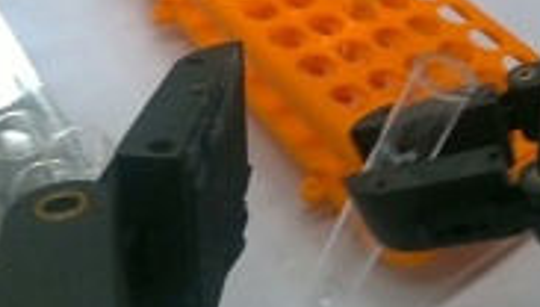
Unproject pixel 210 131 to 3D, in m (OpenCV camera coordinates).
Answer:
(-0.007, -0.003, 0.083)

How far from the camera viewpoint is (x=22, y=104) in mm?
212

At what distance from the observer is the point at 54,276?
6.3 cm

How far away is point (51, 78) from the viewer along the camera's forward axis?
1.058 ft

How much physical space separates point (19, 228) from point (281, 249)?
0.208 meters

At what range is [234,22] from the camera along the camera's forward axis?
0.291 metres

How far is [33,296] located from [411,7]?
28.3cm

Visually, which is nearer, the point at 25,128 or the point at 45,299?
the point at 45,299

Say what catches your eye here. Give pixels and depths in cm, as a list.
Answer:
- orange rack [296,10]: 30.1 cm

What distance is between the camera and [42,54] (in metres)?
0.332

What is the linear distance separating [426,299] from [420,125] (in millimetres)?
128

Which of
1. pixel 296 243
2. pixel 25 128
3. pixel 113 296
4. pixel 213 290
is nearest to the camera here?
pixel 113 296

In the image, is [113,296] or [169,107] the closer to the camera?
[113,296]

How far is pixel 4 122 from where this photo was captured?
0.206m

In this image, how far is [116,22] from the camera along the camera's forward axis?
0.356 meters

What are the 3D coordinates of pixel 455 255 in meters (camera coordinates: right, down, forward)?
(0.082, 0.044, 0.278)

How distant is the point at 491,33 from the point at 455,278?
12.5cm

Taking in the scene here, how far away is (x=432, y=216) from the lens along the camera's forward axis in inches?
5.76
